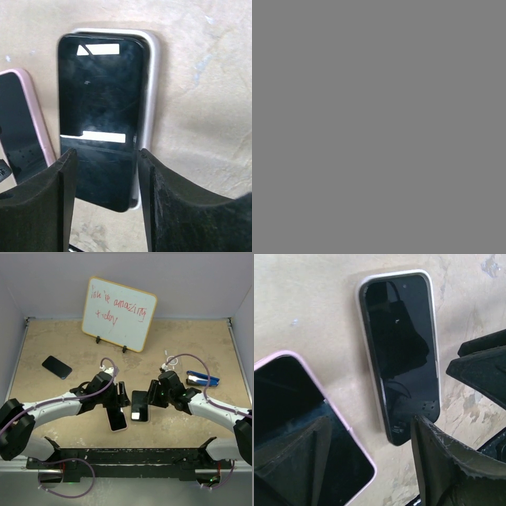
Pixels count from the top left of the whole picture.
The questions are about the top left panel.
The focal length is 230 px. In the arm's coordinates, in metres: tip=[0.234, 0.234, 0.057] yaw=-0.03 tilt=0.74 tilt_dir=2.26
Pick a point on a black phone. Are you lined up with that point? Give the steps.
Black phone: pixel (100, 105)
Where the gripper would land if lowered vertically: (128, 137)
Gap right in the picture ≈ -0.024 m
Gap up in the picture ≈ 0.022 m
Picture right, in the arm's axes = (cos(yaw), sin(yaw)) = (cos(-0.03), sin(-0.03)) = (1.000, -0.030)
Picture up, in the arm's axes = (-sin(yaw), cos(yaw)) = (0.030, 1.000)
Move = gap right × picture right + gap up × picture up = -0.024 × (1.000, -0.030) + 0.022 × (0.030, 1.000) = (-0.023, 0.023) m
New position = tip + move = (0.234, 0.234) + (-0.023, 0.023) = (0.211, 0.257) m
Distance to move = √((-0.023)² + 0.023²) = 0.033 m
Lined up (within 0.02 m)? 0.033 ≥ 0.02, so no
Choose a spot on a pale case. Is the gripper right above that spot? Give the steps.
Pale case: pixel (151, 94)
Where the gripper would land if lowered vertically: (128, 137)
Gap right in the picture ≈ 0.013 m
Gap up in the picture ≈ 0.032 m
Picture right, in the arm's axes = (cos(yaw), sin(yaw)) = (cos(-0.03), sin(-0.03)) = (1.000, -0.030)
Picture up, in the arm's axes = (-sin(yaw), cos(yaw)) = (0.030, 1.000)
Move = gap right × picture right + gap up × picture up = 0.013 × (1.000, -0.030) + 0.032 × (0.030, 1.000) = (0.014, 0.032) m
New position = tip + move = (0.234, 0.234) + (0.014, 0.032) = (0.248, 0.266) m
Distance to move = √(0.014² + 0.032²) = 0.035 m
Lined up (within 0.02 m)? 0.035 ≥ 0.02, so no
